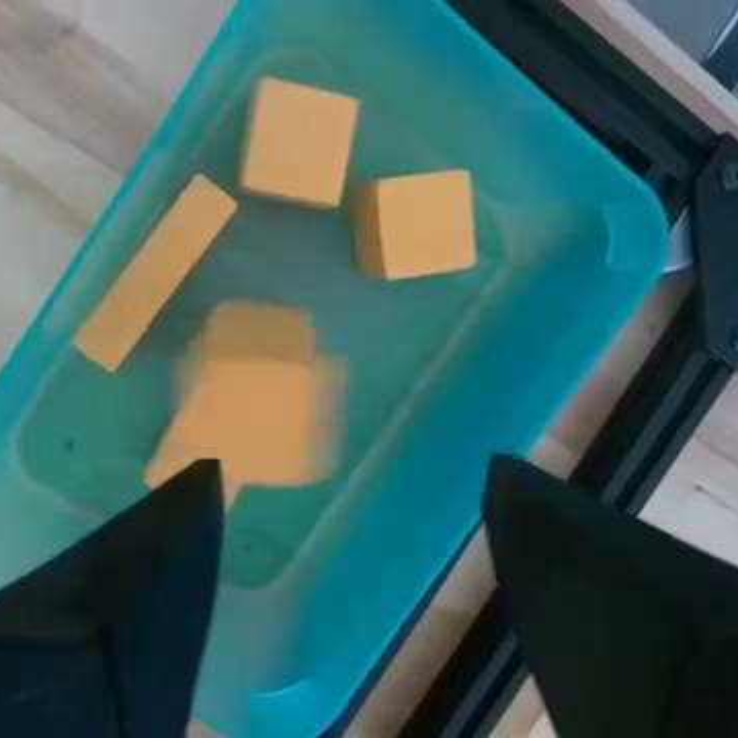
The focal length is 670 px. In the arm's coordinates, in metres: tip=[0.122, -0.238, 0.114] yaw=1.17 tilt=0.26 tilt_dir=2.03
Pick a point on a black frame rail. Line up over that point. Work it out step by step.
Black frame rail: at (652, 390)
Going straight down, the gripper lands at: (272, 385)
Error right in the image ~ 0.150 m
Error up in the image ~ -0.011 m
Image right, in the arm's axes = (cos(yaw), sin(yaw)) = (cos(1.17), sin(1.17)) = (0.390, 0.921)
Image up, in the arm's axes = (-sin(yaw), cos(yaw)) = (-0.921, 0.390)
Move = error right * image right + error up * image up = 0.150 * (0.390, 0.921) + (-0.011) * (-0.921, 0.390) = (0.069, 0.134) m
New position = tip + move = (0.122, -0.238) + (0.069, 0.134) = (0.191, -0.104) m
Length of the move = sqrt(0.069**2 + 0.134**2) = 0.151 m
Lined up to begin with (within 0.02 m)? 0.151 >= 0.02, so no
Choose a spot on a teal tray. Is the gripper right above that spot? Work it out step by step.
Teal tray: at (37, 443)
Going straight down, the gripper lands at: (272, 385)
Error right in the image ~ -0.075 m
Error up in the image ~ -0.024 m
Image right, in the arm's axes = (cos(yaw), sin(yaw)) = (cos(1.17), sin(1.17)) = (0.390, 0.921)
Image up, in the arm's axes = (-sin(yaw), cos(yaw)) = (-0.921, 0.390)
Move = error right * image right + error up * image up = -0.075 * (0.390, 0.921) + (-0.024) * (-0.921, 0.390) = (-0.007, -0.078) m
New position = tip + move = (0.122, -0.238) + (-0.007, -0.078) = (0.115, -0.316) m
Length of the move = sqrt((-0.007)**2 + (-0.078)**2) = 0.078 m
Lined up (within 0.02 m)? 0.078 >= 0.02, so no
